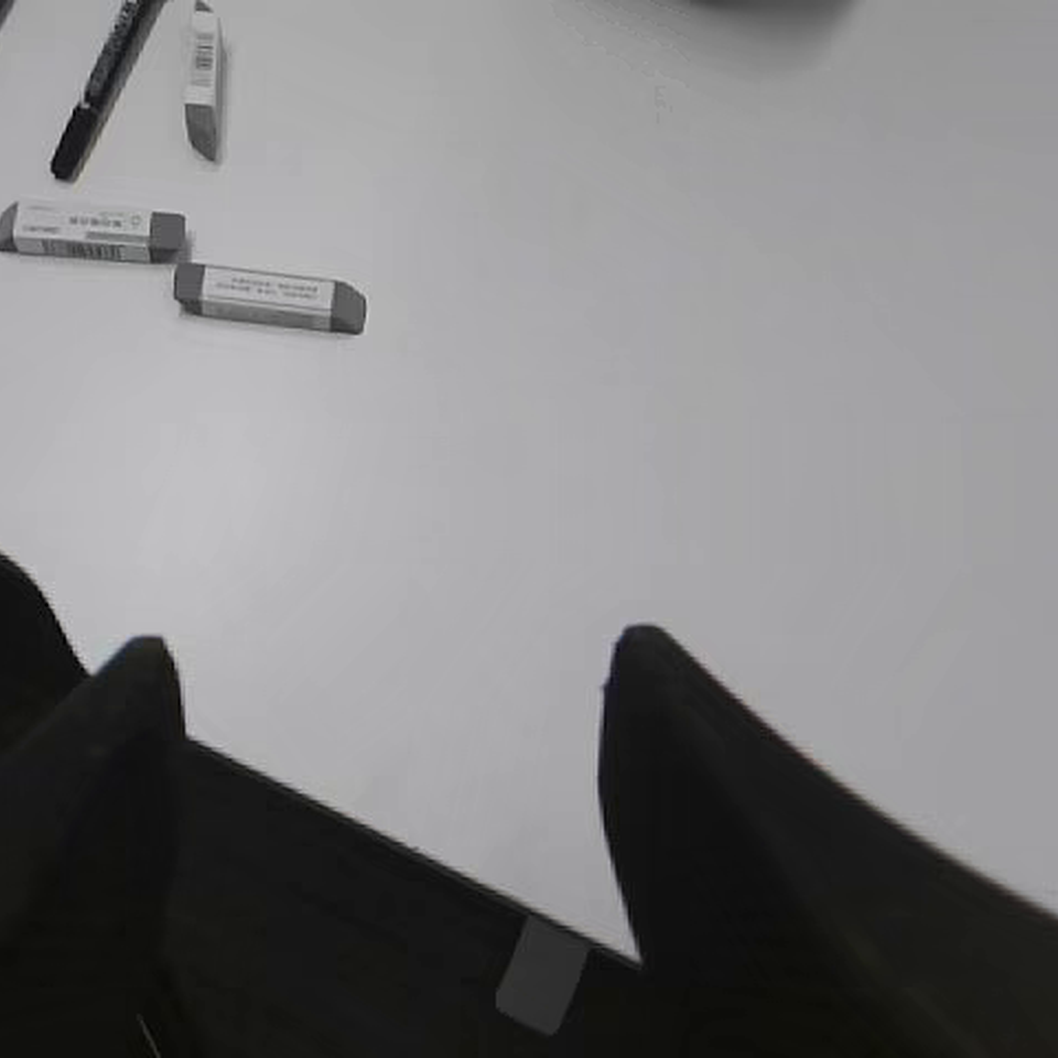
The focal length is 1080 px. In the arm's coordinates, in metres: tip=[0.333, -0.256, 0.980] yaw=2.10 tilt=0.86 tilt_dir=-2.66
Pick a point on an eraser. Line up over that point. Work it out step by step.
Eraser: at (214, 292)
Spot straight below the gripper: (332, 951)
Error right in the image ≈ -0.048 m
Error up in the image ≈ 0.184 m
Image right, in the arm's axes = (cos(yaw), sin(yaw)) = (cos(2.10), sin(2.10)) = (-0.505, 0.863)
Image up, in the arm's axes = (-sin(yaw), cos(yaw)) = (-0.863, -0.505)
Move = error right × image right + error up × image up = -0.048 × (-0.505, 0.863) + 0.184 × (-0.863, -0.505) = (-0.135, -0.134) m
New position = tip + move = (0.333, -0.256) + (-0.135, -0.134) = (0.198, -0.390) m
Length of the move = √((-0.135)² + (-0.134)²) = 0.190 m
Lined up before the move (within 0.02 m)? 0.190 ≥ 0.02, so no
